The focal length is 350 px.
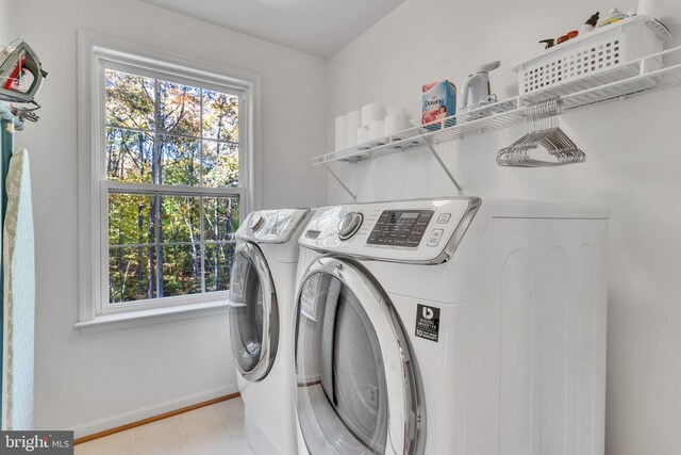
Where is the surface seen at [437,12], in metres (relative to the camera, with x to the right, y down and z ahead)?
(0.52, -1.16, 1.86)

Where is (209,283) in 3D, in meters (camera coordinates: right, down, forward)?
(-0.92, 0.40, 2.42)

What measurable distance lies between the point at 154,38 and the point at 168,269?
56.8 inches

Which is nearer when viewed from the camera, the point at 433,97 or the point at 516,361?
the point at 516,361

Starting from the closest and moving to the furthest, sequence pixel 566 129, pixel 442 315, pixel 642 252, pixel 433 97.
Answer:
pixel 442 315
pixel 642 252
pixel 566 129
pixel 433 97

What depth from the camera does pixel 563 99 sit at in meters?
1.06

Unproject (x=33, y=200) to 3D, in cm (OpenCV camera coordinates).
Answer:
(-161, -14, 181)

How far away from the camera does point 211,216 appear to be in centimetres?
243

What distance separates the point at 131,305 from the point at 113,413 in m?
0.62

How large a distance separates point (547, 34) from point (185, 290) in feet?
7.93

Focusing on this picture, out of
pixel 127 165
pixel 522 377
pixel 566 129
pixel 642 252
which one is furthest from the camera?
pixel 127 165

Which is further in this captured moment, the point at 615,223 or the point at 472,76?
the point at 472,76

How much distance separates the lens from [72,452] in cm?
170

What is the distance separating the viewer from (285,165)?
265 centimetres

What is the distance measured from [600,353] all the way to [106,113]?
8.73 ft

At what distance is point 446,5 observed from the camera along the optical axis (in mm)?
1813

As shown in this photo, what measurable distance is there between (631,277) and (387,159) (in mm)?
1354

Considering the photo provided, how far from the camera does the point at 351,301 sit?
1.03 metres

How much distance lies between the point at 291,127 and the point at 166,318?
1597 millimetres

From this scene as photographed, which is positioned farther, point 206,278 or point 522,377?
point 206,278

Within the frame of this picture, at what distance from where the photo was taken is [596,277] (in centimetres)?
104

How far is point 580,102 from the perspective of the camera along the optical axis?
1.25 m

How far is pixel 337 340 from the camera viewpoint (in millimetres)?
1161
